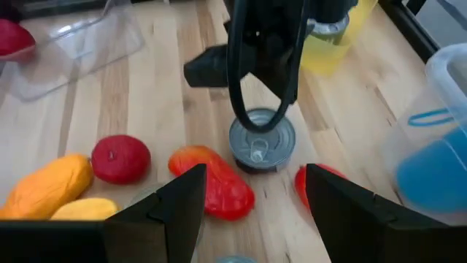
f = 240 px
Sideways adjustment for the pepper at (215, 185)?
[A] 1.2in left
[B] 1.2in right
[A]
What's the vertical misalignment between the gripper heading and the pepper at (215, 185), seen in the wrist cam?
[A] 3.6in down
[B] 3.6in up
[A]
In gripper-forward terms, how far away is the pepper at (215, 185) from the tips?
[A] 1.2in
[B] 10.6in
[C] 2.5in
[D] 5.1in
[D]
